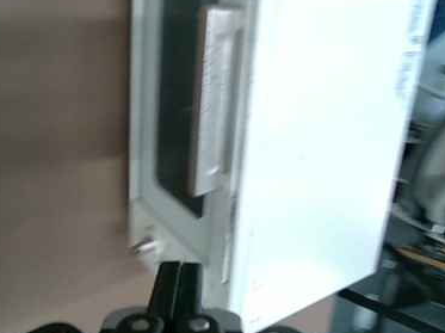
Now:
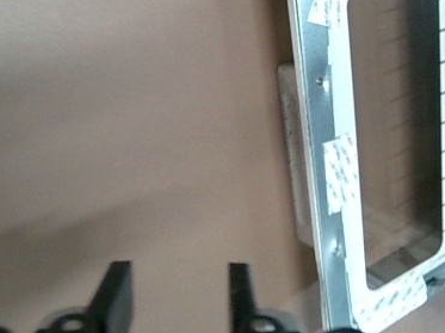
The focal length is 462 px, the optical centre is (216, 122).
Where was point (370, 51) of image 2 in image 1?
out of view
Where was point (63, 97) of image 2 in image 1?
out of view
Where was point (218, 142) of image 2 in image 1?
out of view
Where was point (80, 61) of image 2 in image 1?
out of view
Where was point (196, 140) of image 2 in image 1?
out of view
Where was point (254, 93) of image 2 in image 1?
out of view
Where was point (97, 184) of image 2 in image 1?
out of view
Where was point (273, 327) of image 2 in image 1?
on the gripper
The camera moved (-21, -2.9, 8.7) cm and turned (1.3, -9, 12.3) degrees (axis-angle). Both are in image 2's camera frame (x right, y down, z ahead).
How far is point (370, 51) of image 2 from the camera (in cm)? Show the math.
Same point in image 1: out of view, so can't triangulate
Depth by eye ≈ 35.5 cm
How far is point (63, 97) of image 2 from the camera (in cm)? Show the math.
Same point in image 1: out of view, so can't triangulate
Depth by eye ≈ 23.9 cm
